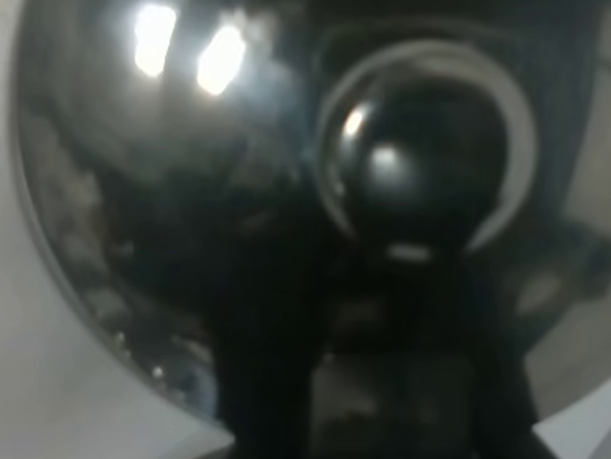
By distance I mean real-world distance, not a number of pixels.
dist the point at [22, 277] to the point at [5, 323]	1.5 centimeters
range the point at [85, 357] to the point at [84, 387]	1.2 centimeters
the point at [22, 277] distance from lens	25.1 centimeters
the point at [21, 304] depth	25.7 centimeters
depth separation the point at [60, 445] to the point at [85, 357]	16.9 centimeters
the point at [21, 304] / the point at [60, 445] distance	15.3 centimeters
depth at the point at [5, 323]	25.8 centimeters
